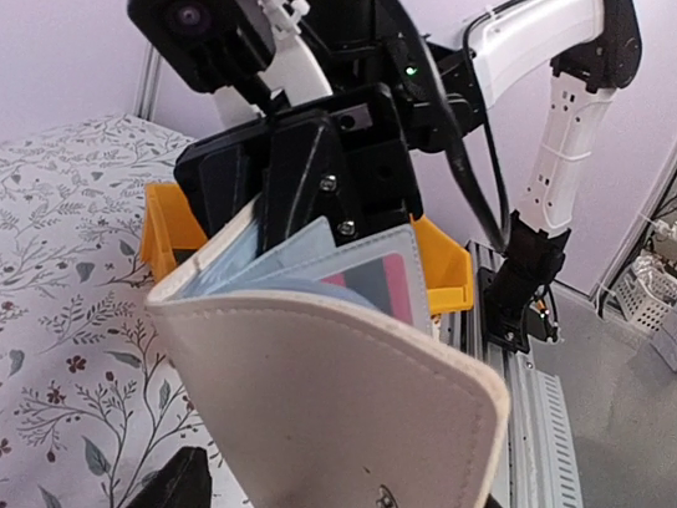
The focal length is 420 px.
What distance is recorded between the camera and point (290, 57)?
15.9 centimetres

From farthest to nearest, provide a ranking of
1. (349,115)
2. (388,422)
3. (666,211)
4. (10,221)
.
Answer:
(666,211)
(10,221)
(349,115)
(388,422)

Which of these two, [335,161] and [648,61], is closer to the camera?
[335,161]

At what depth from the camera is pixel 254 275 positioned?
11.5 cm

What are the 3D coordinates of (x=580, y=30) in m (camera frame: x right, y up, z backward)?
(0.212, 0.191, -0.293)

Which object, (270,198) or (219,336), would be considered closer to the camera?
(219,336)

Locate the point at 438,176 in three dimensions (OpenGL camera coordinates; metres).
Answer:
(0.182, 0.140, -0.748)

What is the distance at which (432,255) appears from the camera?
1.796ft

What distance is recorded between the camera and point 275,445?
0.083 m

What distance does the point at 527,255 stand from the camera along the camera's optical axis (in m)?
0.503

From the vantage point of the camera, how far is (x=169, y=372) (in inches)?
12.06

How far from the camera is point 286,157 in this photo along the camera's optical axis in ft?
0.466

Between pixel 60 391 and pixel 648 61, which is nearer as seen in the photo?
pixel 60 391

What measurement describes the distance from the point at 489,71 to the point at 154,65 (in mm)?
763

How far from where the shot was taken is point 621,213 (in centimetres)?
67.2

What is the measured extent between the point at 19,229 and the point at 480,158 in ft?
2.333

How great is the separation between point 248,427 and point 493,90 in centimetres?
28.0

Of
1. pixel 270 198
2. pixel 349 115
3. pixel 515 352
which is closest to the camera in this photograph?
pixel 270 198

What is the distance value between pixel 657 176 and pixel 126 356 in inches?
33.51

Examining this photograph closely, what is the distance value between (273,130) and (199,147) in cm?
4.0

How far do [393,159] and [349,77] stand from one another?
88 mm

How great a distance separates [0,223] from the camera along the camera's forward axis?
14.35 inches

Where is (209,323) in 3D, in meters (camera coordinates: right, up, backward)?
(-0.024, -0.013, -0.075)
